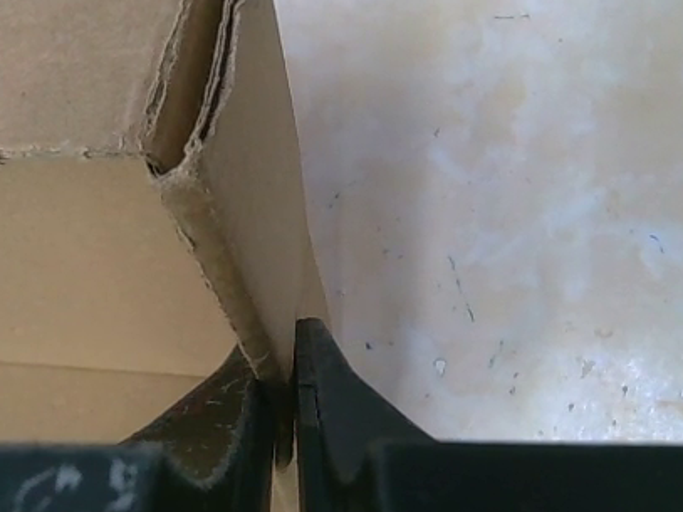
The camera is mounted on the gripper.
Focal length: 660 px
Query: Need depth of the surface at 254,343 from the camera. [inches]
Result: Roughly 3.9 in.
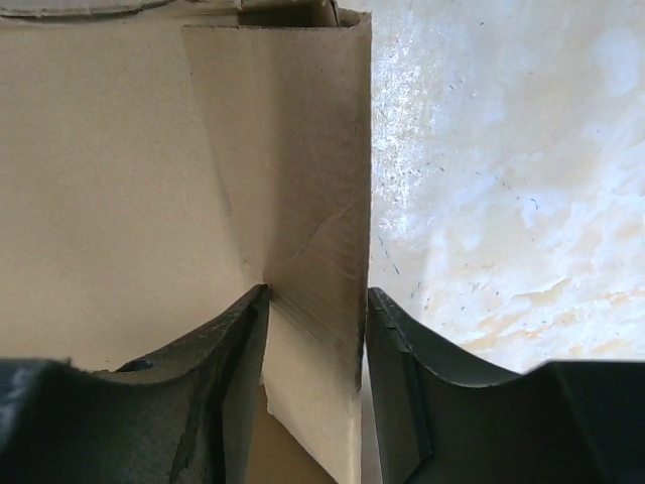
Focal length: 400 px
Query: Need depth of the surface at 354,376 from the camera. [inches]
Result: Roughly 5.5 in.
